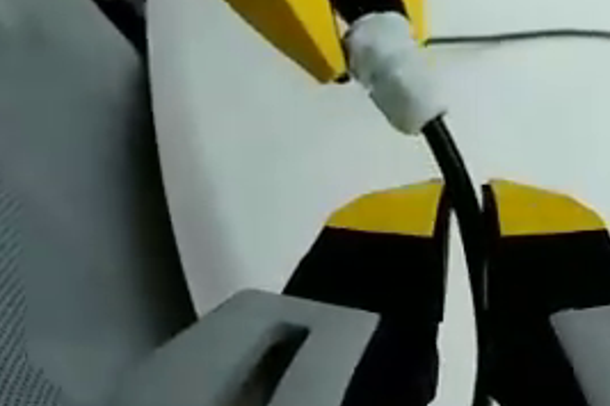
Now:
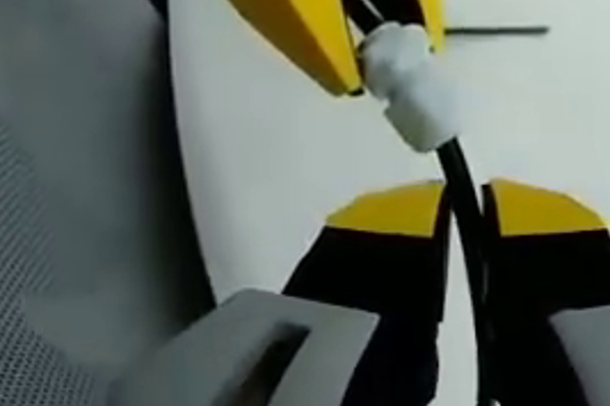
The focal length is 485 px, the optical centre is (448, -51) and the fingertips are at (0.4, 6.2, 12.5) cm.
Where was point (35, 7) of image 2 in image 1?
[19, 43]
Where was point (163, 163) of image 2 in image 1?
[145, 201]
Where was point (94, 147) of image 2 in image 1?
[78, 180]
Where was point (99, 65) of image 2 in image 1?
[81, 103]
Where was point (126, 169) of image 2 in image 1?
[111, 202]
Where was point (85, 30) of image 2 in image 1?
[68, 68]
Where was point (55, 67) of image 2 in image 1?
[39, 102]
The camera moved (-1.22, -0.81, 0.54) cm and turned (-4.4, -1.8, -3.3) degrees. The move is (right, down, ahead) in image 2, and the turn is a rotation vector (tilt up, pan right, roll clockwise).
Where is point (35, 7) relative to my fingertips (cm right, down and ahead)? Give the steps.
Match in image 1: (19, 43)
Lens distortion: too large to triangulate
Depth ≈ 20.2 cm
Right of the camera ≈ -23.8 cm
Down from the camera ≈ 3.4 cm
From the fingertips = (right, down, depth) − fingertips = (-23.8, 3.4, 20.2) − (0.4, 6.2, 12.5) = (-24.2, -2.8, 7.7) cm
Between the fingers? no
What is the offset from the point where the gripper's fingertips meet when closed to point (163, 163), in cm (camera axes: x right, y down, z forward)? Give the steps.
Match in image 1: (145, 201)
Lens distortion: too large to triangulate
Depth ≈ 26.7 cm
Right of the camera ≈ -19.6 cm
Down from the camera ≈ 14.7 cm
From the fingertips = (right, down, depth) − fingertips = (-19.6, 14.7, 26.7) − (0.4, 6.2, 12.5) = (-20.0, 8.5, 14.2) cm
Between the fingers? no
